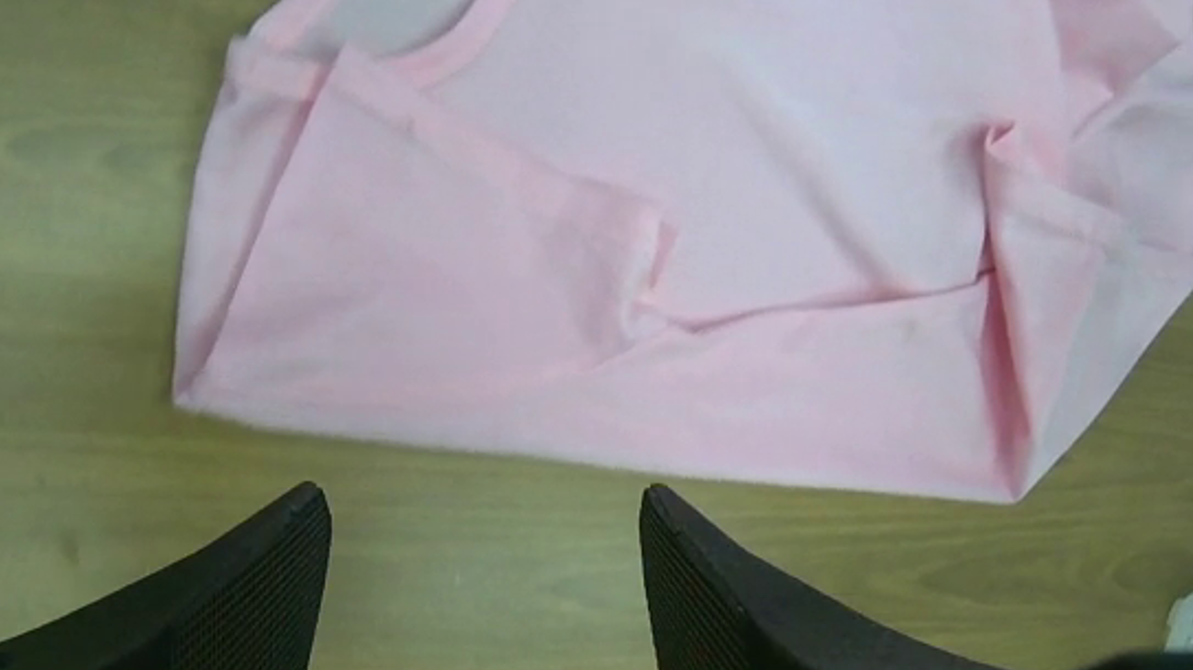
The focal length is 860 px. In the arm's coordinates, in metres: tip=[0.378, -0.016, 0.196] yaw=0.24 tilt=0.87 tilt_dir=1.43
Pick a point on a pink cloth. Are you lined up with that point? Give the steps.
Pink cloth: at (789, 172)
Where the gripper would land if it went straight down: (301, 406)
Gap right in the image ≈ 0.215 m
Gap up in the image ≈ 0.097 m
Image right, in the arm's axes = (cos(yaw), sin(yaw)) = (cos(0.24), sin(0.24)) = (0.971, 0.238)
Image up, in the arm's axes = (-sin(yaw), cos(yaw)) = (-0.238, 0.971)
Move = gap right × image right + gap up × image up = 0.215 × (0.971, 0.238) + 0.097 × (-0.238, 0.971) = (0.186, 0.145) m
Goal = tip + move = (0.378, -0.016) + (0.186, 0.145) = (0.564, 0.129) m
Distance to move = √(0.186² + 0.145²) = 0.236 m
Lined up (within 0.02 m)? 0.236 ≥ 0.02, so no
